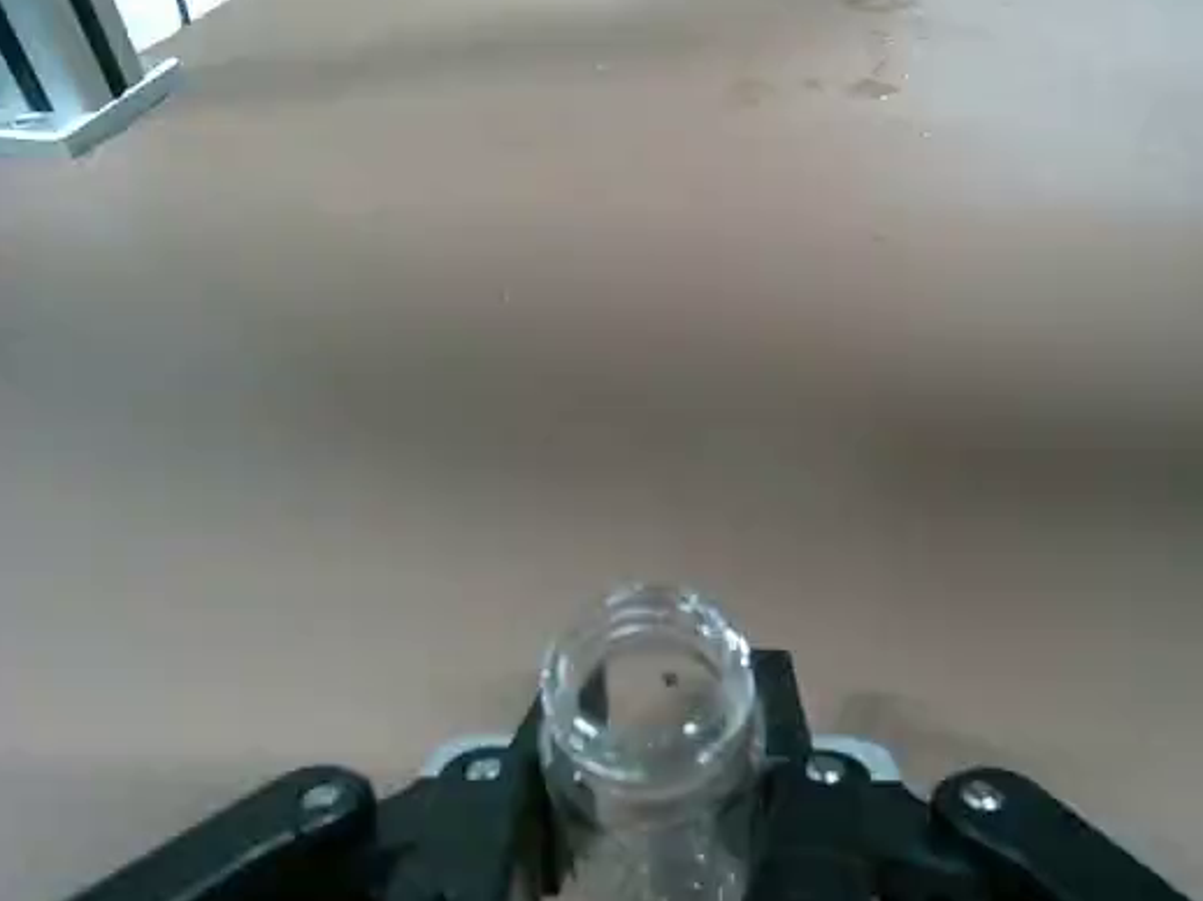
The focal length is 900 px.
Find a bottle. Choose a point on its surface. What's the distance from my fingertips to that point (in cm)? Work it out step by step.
Where the fingertips would meet: pixel (678, 695), depth ≈ 15.6 cm
Bottle: pixel (663, 867), depth ≈ 12.6 cm
Forward = object depth − fingertip depth = 12.6 − 15.6 = -3.0 cm
Right of the fingertips ≈ -0.1 cm
Down from the fingertips ≈ 1.5 cm
Distance = √(forward² + right² + down²) = √((-3.0)² + (-0.1)² + 1.5²) = 3.4 cm
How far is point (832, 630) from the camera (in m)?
0.19
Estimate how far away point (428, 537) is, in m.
0.20
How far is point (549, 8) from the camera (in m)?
0.47
